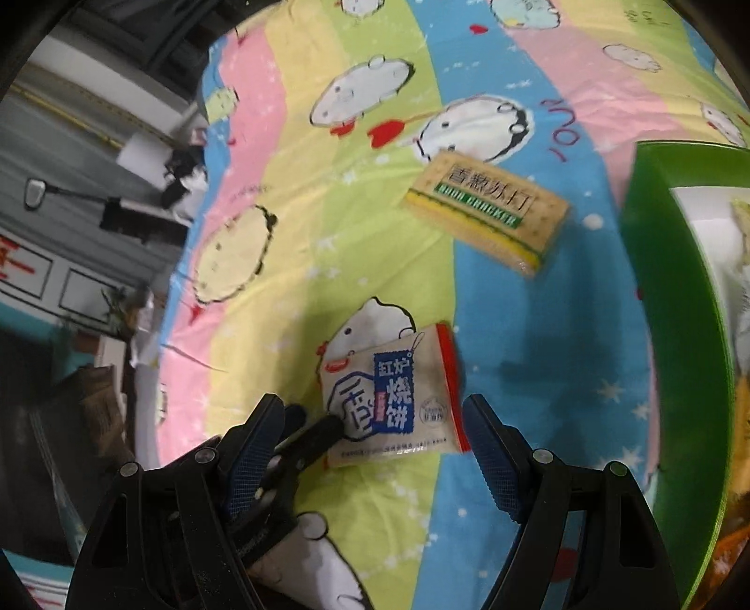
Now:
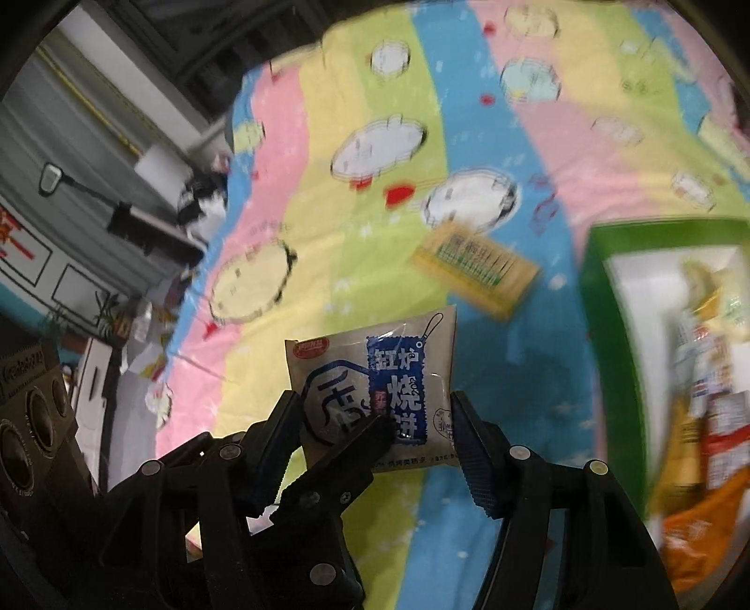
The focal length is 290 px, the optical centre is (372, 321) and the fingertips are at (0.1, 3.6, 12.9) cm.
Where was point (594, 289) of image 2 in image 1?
[641, 233]
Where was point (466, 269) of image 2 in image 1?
[475, 208]
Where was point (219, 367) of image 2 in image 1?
[205, 354]
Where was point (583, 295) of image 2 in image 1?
[626, 240]
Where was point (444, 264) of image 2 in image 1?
[446, 203]
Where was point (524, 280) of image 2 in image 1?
[552, 220]
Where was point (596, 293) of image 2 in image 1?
[646, 238]
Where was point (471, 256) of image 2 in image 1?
[480, 191]
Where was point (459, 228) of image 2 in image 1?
[461, 158]
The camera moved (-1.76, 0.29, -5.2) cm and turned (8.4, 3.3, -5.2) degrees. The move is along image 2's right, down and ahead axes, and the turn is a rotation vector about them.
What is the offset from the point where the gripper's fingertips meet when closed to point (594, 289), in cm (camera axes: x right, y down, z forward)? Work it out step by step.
In image 1: (641, 233)
Lens distortion: too large to triangulate
Estimated depth ≈ 15.3 cm
Right of the camera ≈ 15.0 cm
Down from the camera ≈ -2.1 cm
From the fingertips = (right, down, depth) - fingertips = (15.0, -2.1, 15.3) - (0.1, 3.6, 12.9) = (14.9, -5.7, 2.4) cm
Between the fingers? no
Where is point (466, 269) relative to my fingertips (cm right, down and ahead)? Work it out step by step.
In image 1: (475, 208)
Lens distortion: too large to triangulate
Estimated depth ≈ 22.2 cm
Right of the camera ≈ 7.5 cm
Down from the camera ≈ -4.1 cm
From the fingertips = (right, down, depth) - fingertips = (7.5, -4.1, 22.2) - (0.1, 3.6, 12.9) = (7.4, -7.7, 9.3) cm
Between the fingers? no
